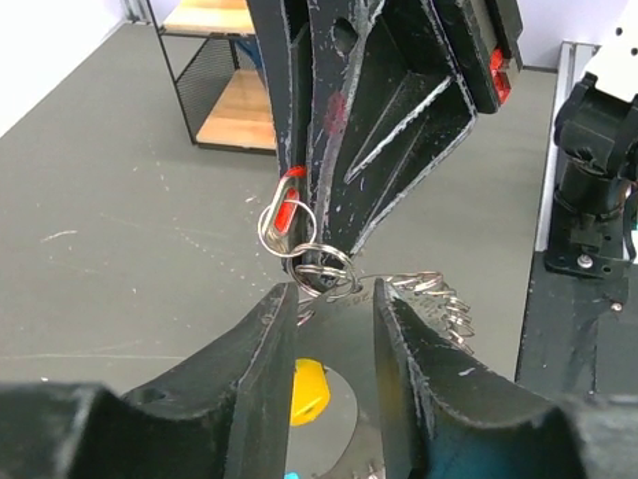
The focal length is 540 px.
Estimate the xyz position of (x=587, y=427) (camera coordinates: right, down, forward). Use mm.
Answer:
(16, 11, 32)

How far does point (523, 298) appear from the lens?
502 millimetres

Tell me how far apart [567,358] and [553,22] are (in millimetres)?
500

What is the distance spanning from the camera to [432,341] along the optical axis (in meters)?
0.099

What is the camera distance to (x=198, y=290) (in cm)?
54.4

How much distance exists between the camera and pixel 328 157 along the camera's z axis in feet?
0.506

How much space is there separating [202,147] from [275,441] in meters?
0.618

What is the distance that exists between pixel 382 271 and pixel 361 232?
364 mm

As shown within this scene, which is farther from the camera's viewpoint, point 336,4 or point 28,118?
point 28,118

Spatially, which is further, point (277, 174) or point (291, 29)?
point (277, 174)

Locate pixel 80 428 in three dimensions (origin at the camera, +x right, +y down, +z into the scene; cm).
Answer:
(-1.5, 1.2, 3.4)

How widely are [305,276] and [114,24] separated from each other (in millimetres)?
930

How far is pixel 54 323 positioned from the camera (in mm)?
536

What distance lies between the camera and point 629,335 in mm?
462

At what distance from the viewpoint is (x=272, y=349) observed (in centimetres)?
9.8

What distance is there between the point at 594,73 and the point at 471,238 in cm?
19.3

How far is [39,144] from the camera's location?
2.364 feet

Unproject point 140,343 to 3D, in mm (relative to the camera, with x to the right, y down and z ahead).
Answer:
(-168, 98, 511)

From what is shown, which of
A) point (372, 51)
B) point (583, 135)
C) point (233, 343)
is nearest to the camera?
point (233, 343)

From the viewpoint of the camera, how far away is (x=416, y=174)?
0.183 m

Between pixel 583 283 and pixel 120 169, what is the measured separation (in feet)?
1.786

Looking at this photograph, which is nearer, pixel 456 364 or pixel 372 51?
pixel 456 364

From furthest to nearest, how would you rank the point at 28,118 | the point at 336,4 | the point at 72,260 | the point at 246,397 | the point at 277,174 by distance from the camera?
the point at 28,118 > the point at 277,174 > the point at 72,260 > the point at 336,4 > the point at 246,397
